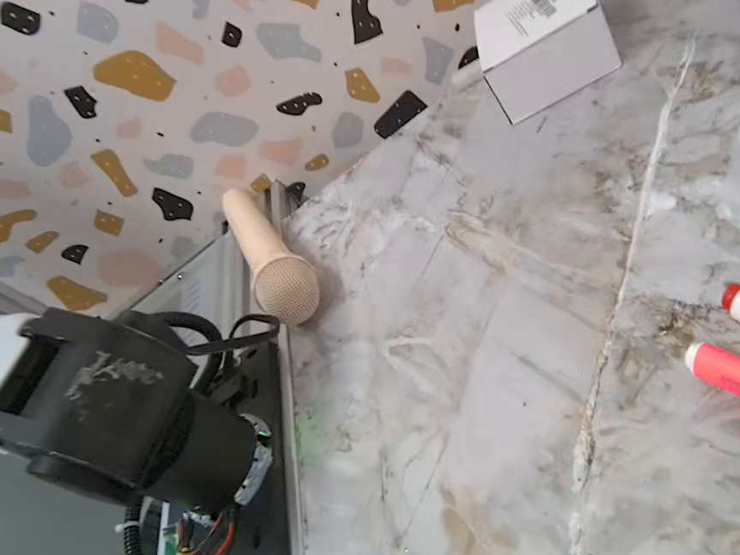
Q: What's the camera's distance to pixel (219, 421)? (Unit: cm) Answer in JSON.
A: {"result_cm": 38.3}
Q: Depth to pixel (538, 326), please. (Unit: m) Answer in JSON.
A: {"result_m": 0.325}
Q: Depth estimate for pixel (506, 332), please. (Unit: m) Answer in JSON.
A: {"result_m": 0.338}
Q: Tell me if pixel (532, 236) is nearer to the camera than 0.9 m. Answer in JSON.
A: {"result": true}
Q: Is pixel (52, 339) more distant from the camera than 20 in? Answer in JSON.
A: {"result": false}
